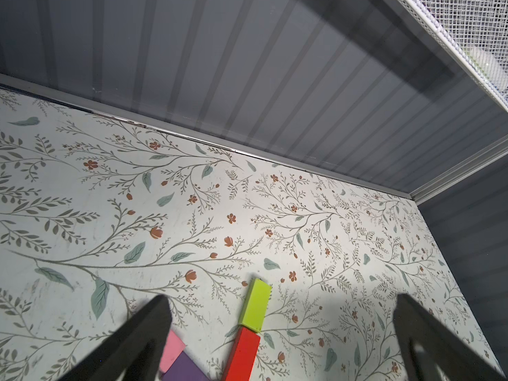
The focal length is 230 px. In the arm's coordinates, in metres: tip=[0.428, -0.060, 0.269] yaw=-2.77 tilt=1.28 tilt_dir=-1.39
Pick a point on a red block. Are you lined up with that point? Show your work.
Red block: pixel (247, 340)
Where the gripper would land if lowered straight down: (160, 367)
Offset right in the picture ≈ 0.093 m
Offset up in the picture ≈ 0.029 m
Picture right, in the arm's axes = (cos(yaw), sin(yaw)) = (cos(-2.77), sin(-2.77)) = (-0.932, -0.363)
Picture up, in the arm's axes = (-sin(yaw), cos(yaw)) = (0.363, -0.932)
Move = offset right × picture right + offset up × picture up = 0.093 × (-0.932, -0.363) + 0.029 × (0.363, -0.932) = (-0.076, -0.061) m
Target = tip + move = (0.428, -0.060) + (-0.076, -0.061) = (0.352, -0.121) m
Distance to move = √((-0.076)² + (-0.061)²) = 0.097 m
Lined up (within 0.02 m)? 0.097 ≥ 0.02, so no
